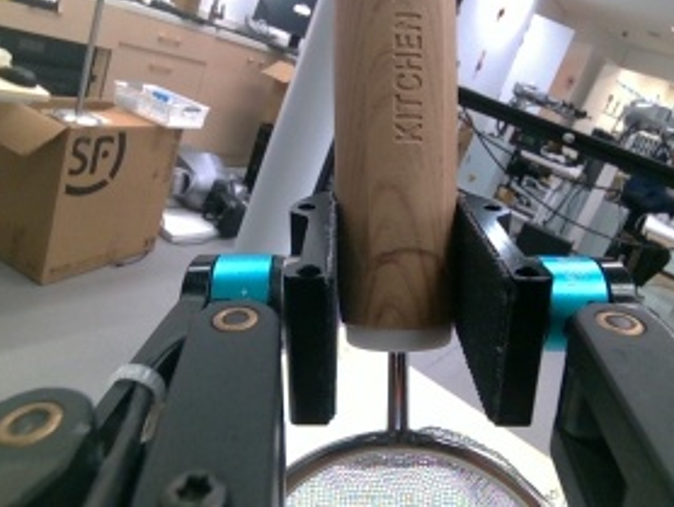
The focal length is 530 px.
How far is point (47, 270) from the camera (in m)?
1.62
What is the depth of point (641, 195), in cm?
308.5
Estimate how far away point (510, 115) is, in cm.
111.8
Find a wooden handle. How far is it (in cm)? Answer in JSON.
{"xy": [396, 88], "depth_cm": 9.7}
